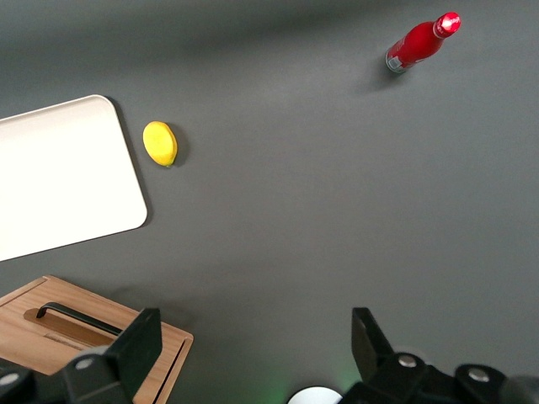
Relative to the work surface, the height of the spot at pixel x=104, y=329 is 11 cm.
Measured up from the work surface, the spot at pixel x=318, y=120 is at 0 cm.
